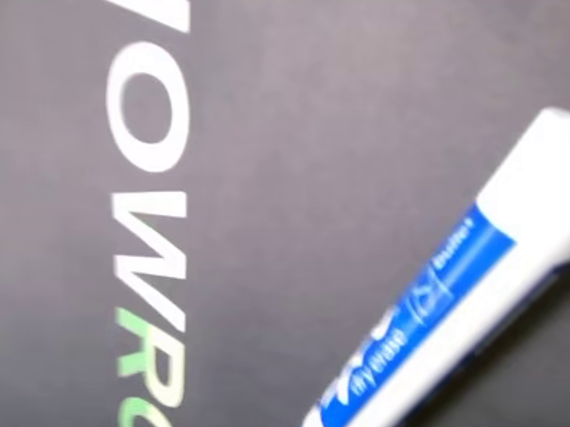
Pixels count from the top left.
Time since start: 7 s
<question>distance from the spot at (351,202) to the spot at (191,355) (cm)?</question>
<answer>8.3 cm or so.</answer>
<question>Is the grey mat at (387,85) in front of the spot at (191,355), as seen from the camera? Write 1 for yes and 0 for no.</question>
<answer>1</answer>
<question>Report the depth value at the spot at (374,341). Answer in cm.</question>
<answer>Somewhere near 10.4 cm.</answer>
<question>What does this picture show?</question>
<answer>A blue and white dry erase marker is seen close up over a dark grey surface printed with large white and green letters.</answer>
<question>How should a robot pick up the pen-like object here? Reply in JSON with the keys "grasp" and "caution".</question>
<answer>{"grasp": "close the jaws across the middle of the barrel, on either side of its long axis", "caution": "use gentle force and avoid pulling on the cap, and watch for rolling"}</answer>
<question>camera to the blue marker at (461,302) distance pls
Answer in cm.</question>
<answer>8.9 cm from the camera.</answer>
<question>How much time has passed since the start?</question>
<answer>7 s</answer>
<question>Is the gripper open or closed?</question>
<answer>Can't tell; no gripper is visible.</answer>
